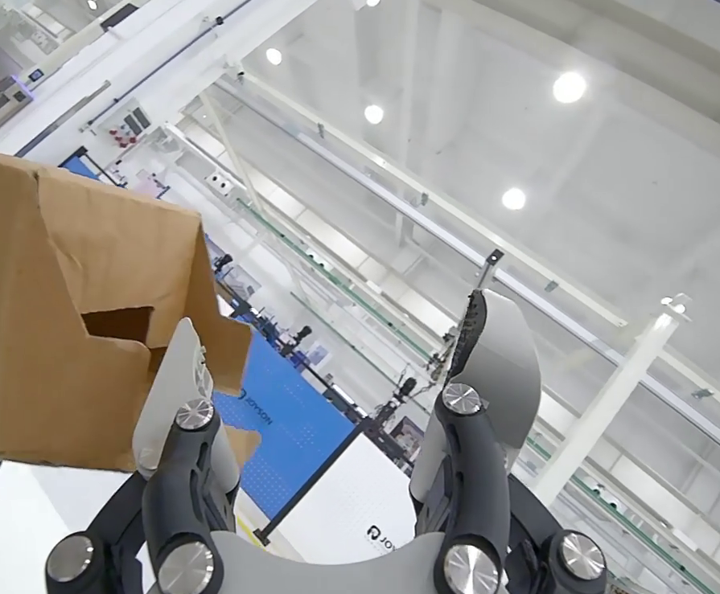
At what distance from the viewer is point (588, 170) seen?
3.938 meters

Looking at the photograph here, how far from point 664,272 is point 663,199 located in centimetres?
74.7

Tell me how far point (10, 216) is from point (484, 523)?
0.133 meters

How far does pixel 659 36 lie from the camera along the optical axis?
353.6 centimetres

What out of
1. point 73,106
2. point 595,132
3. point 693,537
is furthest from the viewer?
point 693,537

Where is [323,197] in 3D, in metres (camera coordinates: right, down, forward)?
(-0.639, -1.473, 5.880)

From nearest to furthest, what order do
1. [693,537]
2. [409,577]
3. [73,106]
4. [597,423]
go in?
[409,577] → [597,423] → [73,106] → [693,537]

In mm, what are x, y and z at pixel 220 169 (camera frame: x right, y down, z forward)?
(-2180, -1912, 5880)

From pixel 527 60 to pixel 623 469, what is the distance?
475.0 cm

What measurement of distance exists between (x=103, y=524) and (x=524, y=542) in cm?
8.6

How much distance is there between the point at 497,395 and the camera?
0.097m

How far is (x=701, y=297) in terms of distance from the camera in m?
3.772

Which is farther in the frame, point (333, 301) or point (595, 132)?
point (333, 301)

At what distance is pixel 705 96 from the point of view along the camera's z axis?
3365 mm

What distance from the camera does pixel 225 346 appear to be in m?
0.174

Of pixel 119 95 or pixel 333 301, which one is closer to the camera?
pixel 119 95

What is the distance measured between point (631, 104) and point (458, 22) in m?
1.875

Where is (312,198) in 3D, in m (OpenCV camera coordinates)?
(-0.808, -1.464, 5.890)

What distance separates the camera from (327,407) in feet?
8.932

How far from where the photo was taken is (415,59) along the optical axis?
14.657ft

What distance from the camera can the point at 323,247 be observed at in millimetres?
5802

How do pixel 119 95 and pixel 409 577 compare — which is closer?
pixel 409 577

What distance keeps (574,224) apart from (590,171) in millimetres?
575
